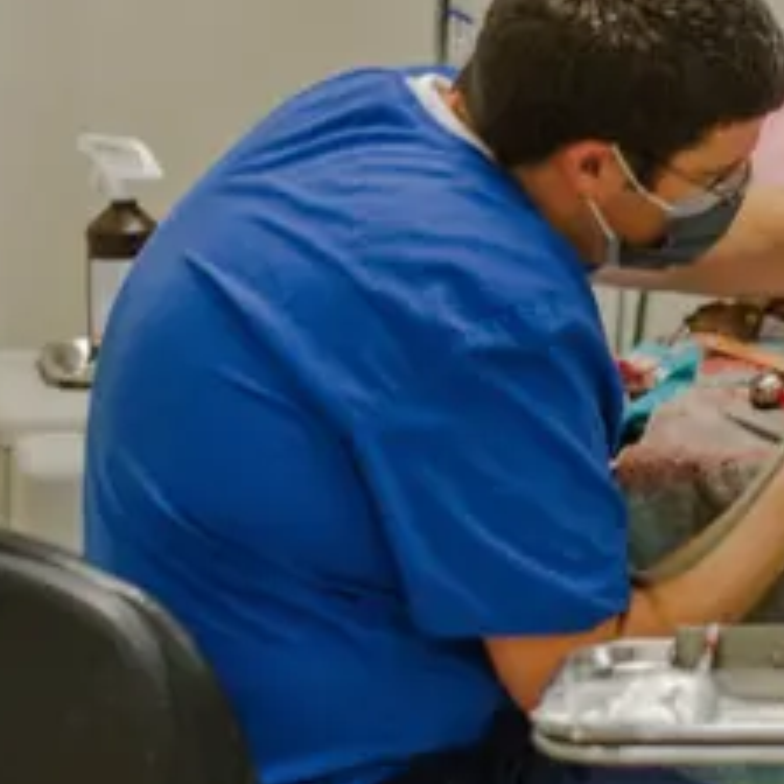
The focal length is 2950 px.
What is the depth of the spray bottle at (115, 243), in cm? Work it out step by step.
Edge pixels: (84, 135), (94, 353)
Real size: about 21.3 cm
Size in the image = sqrt((94 - 84)^2 + (353 - 135)^2) = 218 px
Distance = focal length * real size / size in the image = 2950 * 21.3 / 218 = 288.2 cm
